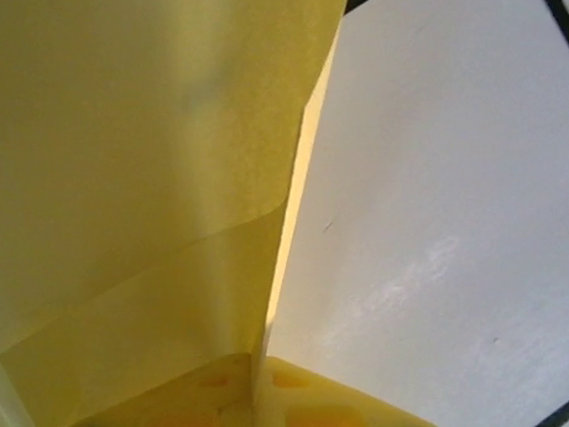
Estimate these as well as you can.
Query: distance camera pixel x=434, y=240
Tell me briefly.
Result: Close to 4 in.
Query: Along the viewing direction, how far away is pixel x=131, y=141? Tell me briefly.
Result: Approximately 3 in.
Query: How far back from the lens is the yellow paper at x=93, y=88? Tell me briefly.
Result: I'd estimate 3 in.
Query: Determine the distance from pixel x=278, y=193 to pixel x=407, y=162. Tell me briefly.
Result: Around 1 in.
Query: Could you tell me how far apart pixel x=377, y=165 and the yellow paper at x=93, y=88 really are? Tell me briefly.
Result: The distance is about 2 in.
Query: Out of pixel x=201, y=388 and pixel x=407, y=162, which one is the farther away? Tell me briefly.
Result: Looks like pixel x=407, y=162.
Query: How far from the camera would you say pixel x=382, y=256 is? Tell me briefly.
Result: About 4 in.
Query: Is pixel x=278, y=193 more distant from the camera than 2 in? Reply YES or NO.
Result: YES.
